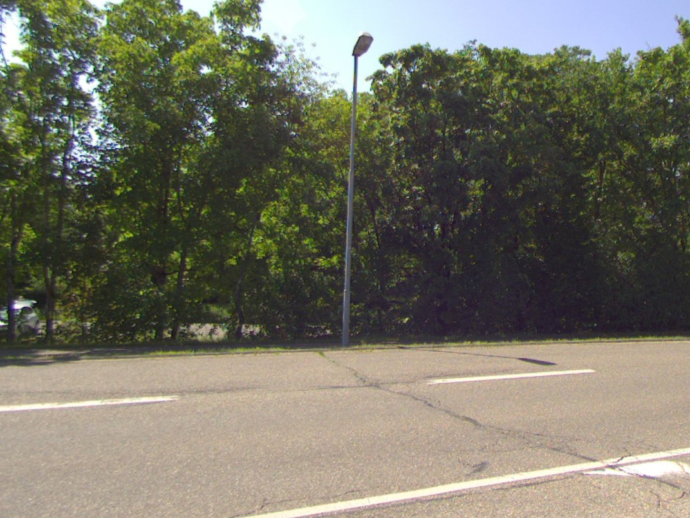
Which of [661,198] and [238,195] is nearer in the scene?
[238,195]

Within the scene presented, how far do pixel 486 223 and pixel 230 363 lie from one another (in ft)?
37.8

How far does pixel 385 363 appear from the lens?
9.33 metres

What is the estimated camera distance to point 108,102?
1797cm

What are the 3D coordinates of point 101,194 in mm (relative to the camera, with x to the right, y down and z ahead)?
(-6429, -1660, 17746)

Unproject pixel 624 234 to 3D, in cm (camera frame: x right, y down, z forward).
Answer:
(949, -79, 2061)

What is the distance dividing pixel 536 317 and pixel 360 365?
480 inches

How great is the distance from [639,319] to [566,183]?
18.4 ft

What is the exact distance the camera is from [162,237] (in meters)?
17.5

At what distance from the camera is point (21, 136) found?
18.4 meters

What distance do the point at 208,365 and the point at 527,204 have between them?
14163 millimetres

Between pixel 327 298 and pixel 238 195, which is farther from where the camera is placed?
pixel 327 298

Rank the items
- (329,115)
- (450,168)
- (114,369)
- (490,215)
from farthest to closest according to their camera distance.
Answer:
(329,115) > (490,215) > (450,168) > (114,369)

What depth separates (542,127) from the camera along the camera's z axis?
59.5 ft

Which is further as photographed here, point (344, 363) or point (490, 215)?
point (490, 215)

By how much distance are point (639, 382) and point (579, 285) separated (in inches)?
499

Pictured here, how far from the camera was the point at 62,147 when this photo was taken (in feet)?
59.3

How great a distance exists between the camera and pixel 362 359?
9778 millimetres

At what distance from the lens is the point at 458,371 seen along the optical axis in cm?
857

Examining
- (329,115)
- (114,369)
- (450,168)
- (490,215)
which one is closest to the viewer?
(114,369)

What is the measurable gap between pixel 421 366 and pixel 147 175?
42.5 feet

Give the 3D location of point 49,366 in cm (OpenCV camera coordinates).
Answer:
(-404, 142, 926)

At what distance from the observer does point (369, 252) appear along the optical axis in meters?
19.5
